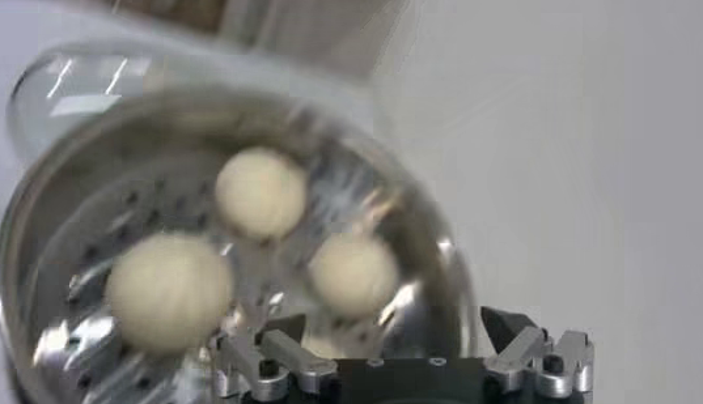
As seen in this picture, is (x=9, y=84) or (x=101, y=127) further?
(x=9, y=84)

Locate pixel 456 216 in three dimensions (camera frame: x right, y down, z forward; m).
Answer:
(0.156, 0.022, 0.634)

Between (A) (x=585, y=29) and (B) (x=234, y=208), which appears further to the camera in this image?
(A) (x=585, y=29)

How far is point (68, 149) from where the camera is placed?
0.260 m

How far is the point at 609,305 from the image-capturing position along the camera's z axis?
0.423 meters

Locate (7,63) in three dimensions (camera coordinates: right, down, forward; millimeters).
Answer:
(-420, -169, 555)

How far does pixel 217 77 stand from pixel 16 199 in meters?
0.514

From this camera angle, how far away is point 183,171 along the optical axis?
1.225 feet

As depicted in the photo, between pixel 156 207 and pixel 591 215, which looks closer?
pixel 156 207

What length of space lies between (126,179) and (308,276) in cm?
15.9

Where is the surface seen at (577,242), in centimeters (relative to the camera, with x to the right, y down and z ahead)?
(25.2, 4.5, 46.4)

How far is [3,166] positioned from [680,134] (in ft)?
2.241

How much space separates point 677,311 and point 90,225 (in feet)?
1.611

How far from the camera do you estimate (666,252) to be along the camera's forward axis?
0.387m

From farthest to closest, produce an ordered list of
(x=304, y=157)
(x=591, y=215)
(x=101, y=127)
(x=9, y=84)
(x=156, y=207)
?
(x=9, y=84)
(x=591, y=215)
(x=304, y=157)
(x=156, y=207)
(x=101, y=127)

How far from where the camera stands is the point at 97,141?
0.280 metres

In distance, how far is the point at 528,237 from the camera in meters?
0.522

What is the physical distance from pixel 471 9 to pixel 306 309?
1.772 feet

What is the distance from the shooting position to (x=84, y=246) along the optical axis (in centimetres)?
30.2

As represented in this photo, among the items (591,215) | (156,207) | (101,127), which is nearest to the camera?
(101,127)

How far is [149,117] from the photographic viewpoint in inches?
12.18

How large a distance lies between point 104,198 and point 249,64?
19.65 inches

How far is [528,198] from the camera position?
531 mm
